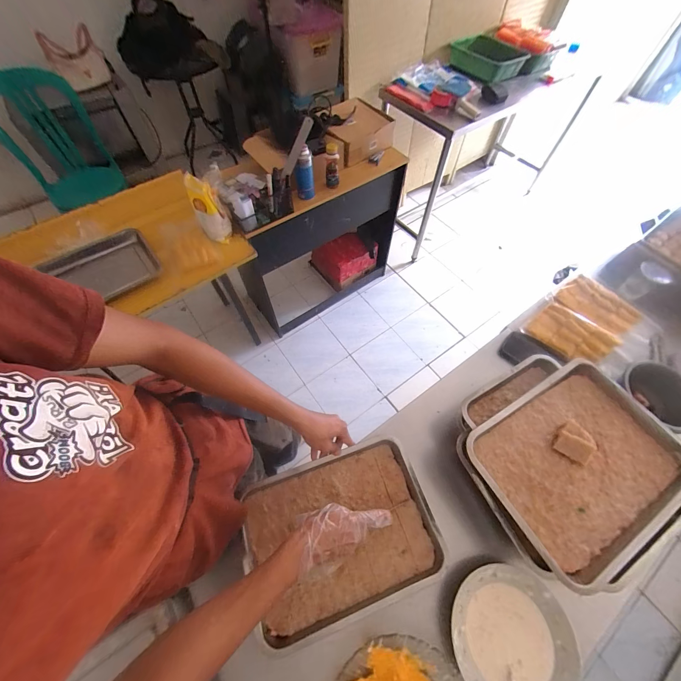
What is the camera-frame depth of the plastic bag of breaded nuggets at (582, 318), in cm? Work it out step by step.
Edges: (614, 292), (559, 355)
Real span across the line of sight ≈ 21.1 cm
Span in the image = √((614 − 559)² + (355 − 292)²) = 84 px
Focal length ≈ 290 px
Distance = focal length × real span / span in the image = 290 × 21.1 / 84 = 72.8 cm
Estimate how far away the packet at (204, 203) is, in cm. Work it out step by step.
Edges: (187, 172), (225, 241)
Real span across the line of sight ≈ 25.8 cm
Span in the image = √((225 − 187)² + (241 − 172)²) = 79 px
Distance = focal length × real span / span in the image = 290 × 25.8 / 79 = 94.7 cm
